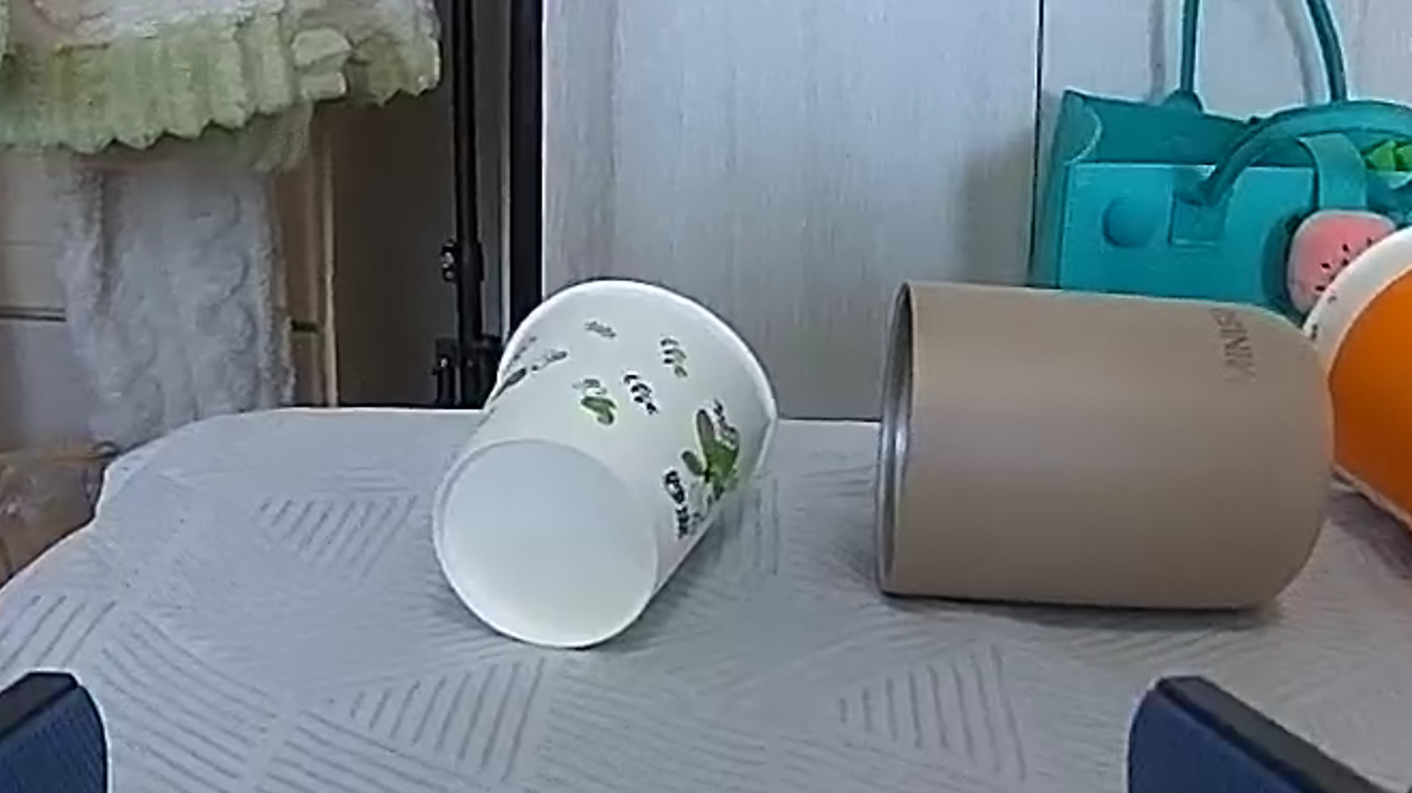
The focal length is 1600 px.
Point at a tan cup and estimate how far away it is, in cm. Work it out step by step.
Pixel: (1098, 474)
Opposite edges: (1096, 609), (1115, 297)
Size in the image = √((1115 - 1096)² + (609 - 297)²) = 313 px
Real size ≈ 7.3 cm
Distance = focal length × real size / size in the image = 1600 × 7.3 / 313 = 37.3 cm
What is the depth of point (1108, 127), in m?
0.979
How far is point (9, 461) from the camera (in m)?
1.125
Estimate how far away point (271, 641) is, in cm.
34.8
